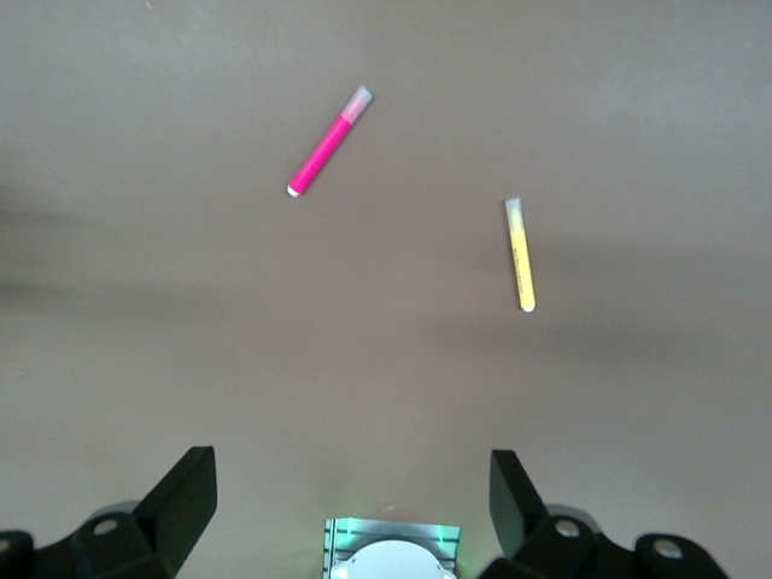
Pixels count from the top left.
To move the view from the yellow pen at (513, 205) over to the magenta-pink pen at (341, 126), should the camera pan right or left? left
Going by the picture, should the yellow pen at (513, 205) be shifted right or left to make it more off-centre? right
